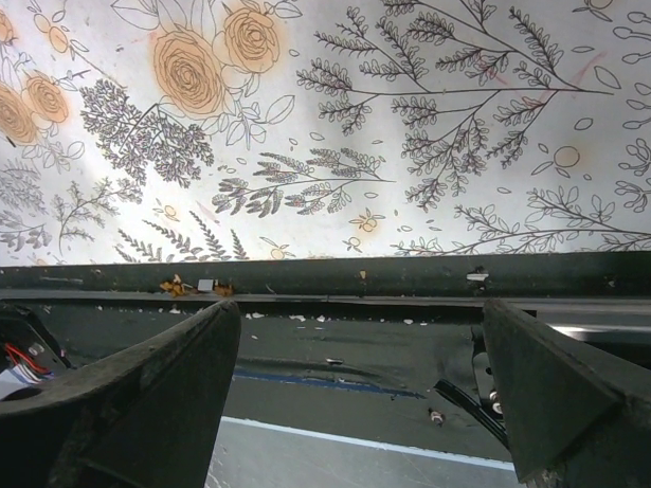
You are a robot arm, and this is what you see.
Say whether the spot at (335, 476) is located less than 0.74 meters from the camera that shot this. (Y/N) Y
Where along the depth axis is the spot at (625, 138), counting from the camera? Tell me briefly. Looking through the camera, the spot at (625, 138) is about 15.8 centimeters away.
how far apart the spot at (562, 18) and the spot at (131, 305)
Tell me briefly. The distance of the spot at (562, 18) from the spot at (131, 305) is about 35.0 centimeters.
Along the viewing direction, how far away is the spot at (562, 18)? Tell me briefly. The spot at (562, 18) is at a depth of 14.7 centimeters.
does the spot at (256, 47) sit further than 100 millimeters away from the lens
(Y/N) Y
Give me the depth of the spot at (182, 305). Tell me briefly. The distance between the lens and the spot at (182, 305) is 34.9 centimeters.
